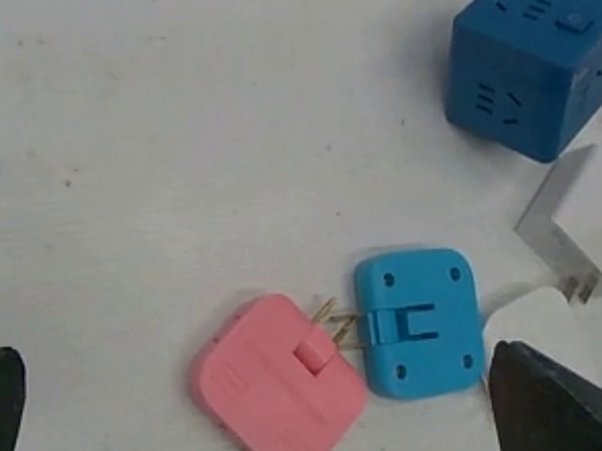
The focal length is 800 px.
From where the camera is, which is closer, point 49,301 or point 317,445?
point 49,301

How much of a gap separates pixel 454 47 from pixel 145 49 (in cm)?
13.7

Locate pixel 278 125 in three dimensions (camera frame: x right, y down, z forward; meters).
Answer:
(-0.010, -0.044, 0.354)

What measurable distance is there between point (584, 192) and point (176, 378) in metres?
0.217

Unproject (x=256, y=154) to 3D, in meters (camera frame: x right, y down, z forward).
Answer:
(-0.019, -0.031, 0.347)

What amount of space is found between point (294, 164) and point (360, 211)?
0.123 ft

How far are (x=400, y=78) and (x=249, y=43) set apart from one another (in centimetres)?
7.9

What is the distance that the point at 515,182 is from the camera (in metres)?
0.408

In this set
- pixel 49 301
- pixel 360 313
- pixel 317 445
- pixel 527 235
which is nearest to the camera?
pixel 49 301

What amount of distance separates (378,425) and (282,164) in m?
0.122

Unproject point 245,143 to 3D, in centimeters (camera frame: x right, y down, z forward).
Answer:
(-2.4, -3.5, 34.6)

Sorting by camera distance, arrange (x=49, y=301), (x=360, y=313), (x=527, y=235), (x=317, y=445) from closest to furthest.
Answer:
(x=49, y=301), (x=317, y=445), (x=360, y=313), (x=527, y=235)

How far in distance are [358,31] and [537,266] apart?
0.488ft

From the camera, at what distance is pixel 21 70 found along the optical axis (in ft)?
1.014

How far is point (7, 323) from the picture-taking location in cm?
29.1

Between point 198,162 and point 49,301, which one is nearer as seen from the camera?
point 49,301

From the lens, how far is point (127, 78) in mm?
328

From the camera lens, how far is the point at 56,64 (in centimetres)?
31.6

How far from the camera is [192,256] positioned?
326 millimetres

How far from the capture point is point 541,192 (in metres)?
0.405

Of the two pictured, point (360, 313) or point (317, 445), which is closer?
point (317, 445)

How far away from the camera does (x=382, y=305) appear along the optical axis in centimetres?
34.3

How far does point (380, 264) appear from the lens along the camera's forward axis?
34.7 cm
